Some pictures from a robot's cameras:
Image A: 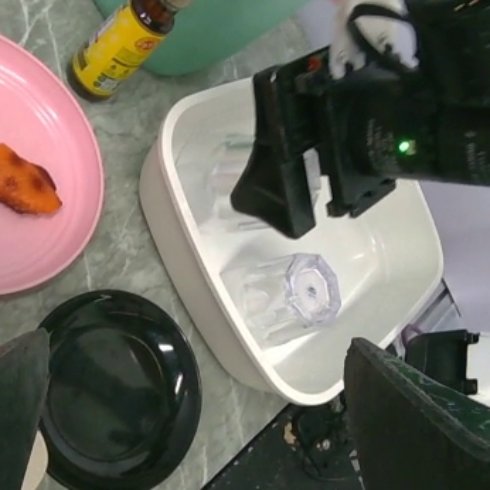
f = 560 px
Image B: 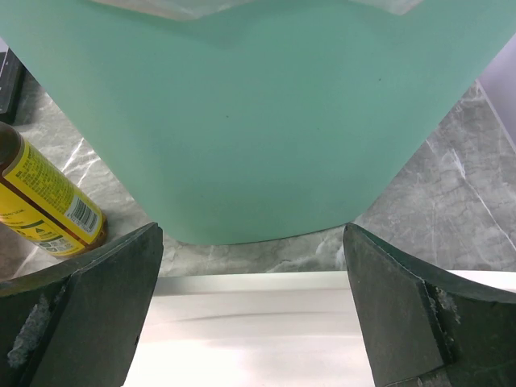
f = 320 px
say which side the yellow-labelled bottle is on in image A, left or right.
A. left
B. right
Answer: A
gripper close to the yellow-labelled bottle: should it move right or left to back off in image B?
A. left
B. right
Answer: B
